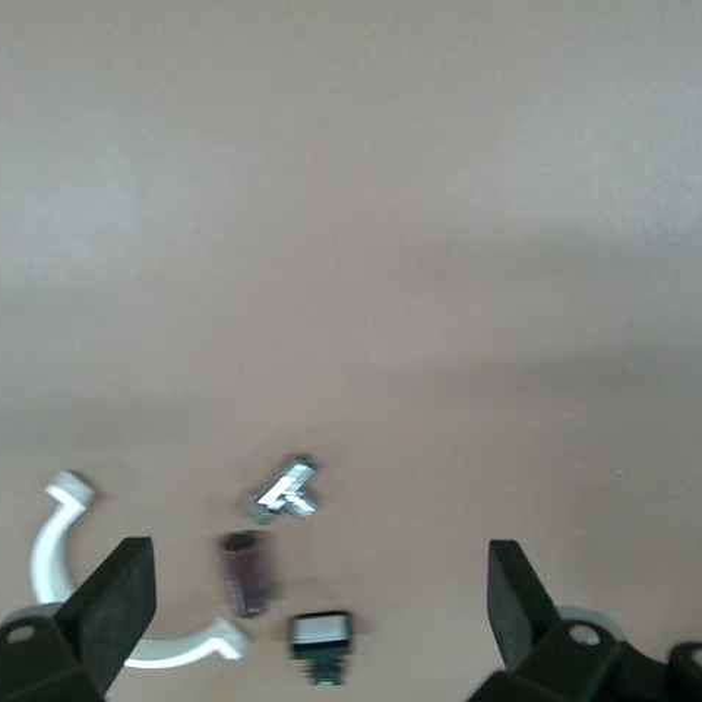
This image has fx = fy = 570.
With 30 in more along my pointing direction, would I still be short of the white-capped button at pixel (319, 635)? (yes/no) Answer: No.
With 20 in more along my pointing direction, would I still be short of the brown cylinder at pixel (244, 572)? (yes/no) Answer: No.
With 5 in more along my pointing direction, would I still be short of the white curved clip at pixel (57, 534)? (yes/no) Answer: Yes.
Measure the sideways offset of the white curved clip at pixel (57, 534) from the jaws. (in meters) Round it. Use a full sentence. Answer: To line the gripper up with the white curved clip at pixel (57, 534), it needs to move 0.22 m to the left.
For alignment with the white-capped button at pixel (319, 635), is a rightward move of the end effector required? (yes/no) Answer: No.
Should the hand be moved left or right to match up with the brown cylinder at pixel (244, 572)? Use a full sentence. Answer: To bring the tool in line with the brown cylinder at pixel (244, 572), nudge it left.
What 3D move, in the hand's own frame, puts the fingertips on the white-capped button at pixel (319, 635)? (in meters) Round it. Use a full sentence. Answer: In the end effector's own frame, reaching the white-capped button at pixel (319, 635) takes a move of 0.02 m to the left, 0.18 m down and 0.27 m forward.
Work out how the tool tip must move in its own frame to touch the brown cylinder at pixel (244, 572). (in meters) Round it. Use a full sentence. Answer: The TCP reaches the brown cylinder at pixel (244, 572) after a tool-frame translation of 0.08 m to the left, 0.13 m down and 0.26 m forward.
